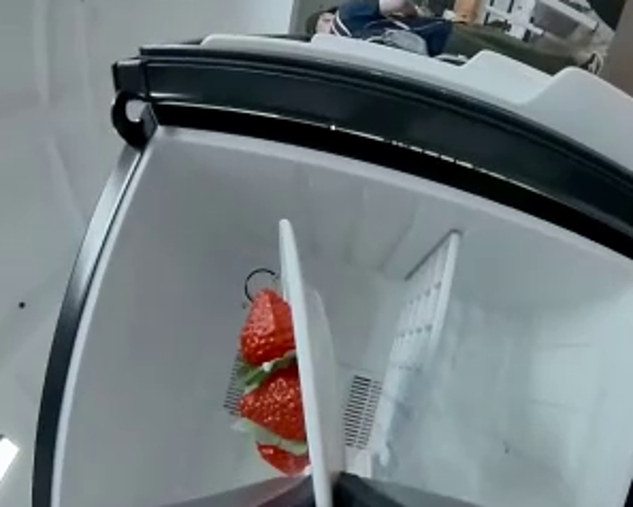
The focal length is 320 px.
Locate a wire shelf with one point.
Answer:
(423, 341)

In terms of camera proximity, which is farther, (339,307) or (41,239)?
(41,239)

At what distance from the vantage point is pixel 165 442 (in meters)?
0.297

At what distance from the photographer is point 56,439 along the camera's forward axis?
6.63 inches

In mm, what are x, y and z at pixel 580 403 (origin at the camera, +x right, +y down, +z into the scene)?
(245, 128, 220)

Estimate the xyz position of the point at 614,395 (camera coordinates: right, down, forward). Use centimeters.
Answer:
(24.9, 10.5, 18.7)

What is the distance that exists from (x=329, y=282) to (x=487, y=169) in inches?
9.78

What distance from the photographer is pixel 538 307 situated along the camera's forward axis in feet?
1.048

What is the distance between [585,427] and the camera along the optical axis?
20.3 cm

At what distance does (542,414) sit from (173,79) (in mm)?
443

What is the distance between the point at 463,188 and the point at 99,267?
25.5 cm

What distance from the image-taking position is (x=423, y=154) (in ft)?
0.693

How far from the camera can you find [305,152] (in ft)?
0.722

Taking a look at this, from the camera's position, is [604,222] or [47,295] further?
[47,295]

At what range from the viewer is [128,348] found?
0.236m

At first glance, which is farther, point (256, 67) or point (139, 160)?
point (139, 160)

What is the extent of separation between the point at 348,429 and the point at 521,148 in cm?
33.7

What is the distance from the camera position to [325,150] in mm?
219
